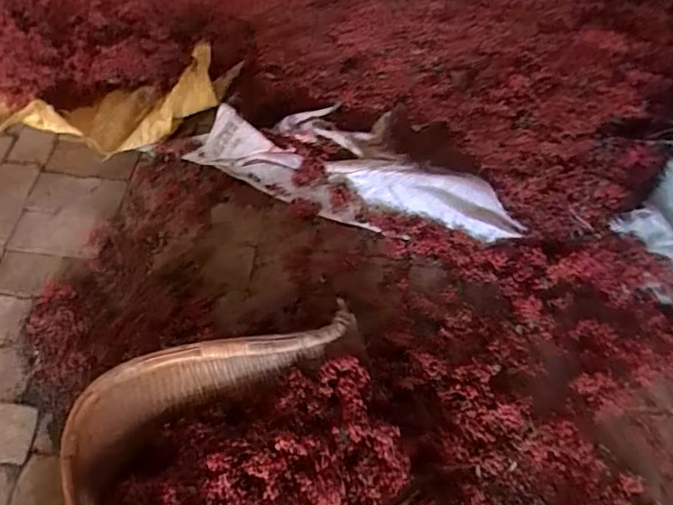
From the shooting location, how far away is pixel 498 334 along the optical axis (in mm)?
1052

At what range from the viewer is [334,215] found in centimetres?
122.6

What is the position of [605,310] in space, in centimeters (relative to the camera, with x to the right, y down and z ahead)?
(54.0, 11.7, 105.7)

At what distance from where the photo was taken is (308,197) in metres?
1.249

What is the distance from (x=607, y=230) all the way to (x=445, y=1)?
65.6cm

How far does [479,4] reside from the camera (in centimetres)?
125.7

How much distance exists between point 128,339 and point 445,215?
2.375 feet

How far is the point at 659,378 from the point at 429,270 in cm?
47.2

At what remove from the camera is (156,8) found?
4.718ft

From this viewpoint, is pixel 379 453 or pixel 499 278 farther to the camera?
pixel 499 278

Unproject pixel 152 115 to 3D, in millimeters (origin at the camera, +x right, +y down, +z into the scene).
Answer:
(-455, -337, 1302)

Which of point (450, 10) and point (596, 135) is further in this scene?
point (450, 10)

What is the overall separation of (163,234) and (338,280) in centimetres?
43.0

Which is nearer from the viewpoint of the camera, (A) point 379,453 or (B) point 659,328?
(A) point 379,453

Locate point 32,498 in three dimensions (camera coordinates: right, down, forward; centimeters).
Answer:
(-56.6, 45.7, 98.0)

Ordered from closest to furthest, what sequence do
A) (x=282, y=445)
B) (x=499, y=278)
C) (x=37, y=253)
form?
(x=282, y=445) → (x=499, y=278) → (x=37, y=253)

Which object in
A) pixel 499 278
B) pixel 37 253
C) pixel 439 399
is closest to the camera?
pixel 439 399

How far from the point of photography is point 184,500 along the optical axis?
0.851 metres

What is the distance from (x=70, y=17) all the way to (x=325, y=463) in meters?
1.352

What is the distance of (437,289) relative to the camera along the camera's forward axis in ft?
3.680

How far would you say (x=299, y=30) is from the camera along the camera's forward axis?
136.5cm

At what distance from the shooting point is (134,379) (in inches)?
35.24

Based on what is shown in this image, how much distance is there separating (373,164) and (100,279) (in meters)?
0.670
